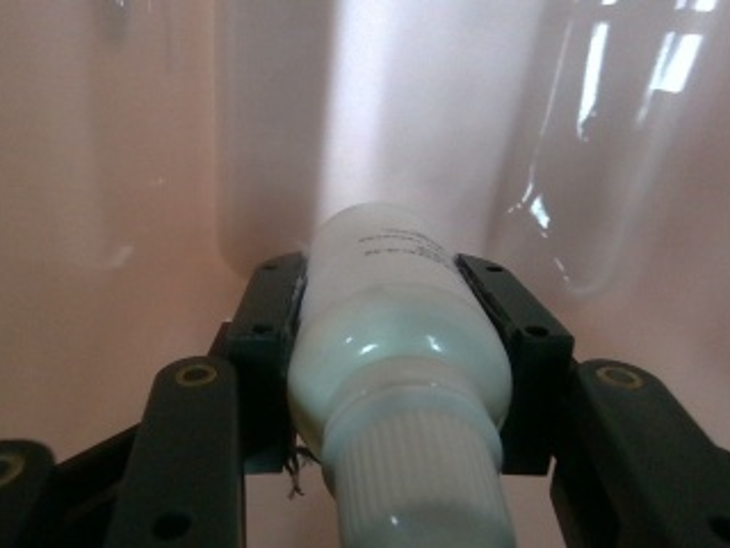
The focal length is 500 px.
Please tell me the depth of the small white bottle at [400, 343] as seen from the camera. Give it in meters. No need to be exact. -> The depth is 0.07 m.
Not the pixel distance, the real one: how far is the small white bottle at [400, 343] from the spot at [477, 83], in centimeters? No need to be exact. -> Somewhere around 11 cm.
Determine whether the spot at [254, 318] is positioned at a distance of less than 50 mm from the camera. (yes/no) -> no
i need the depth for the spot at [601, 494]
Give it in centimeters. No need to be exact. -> 6 cm, roughly.
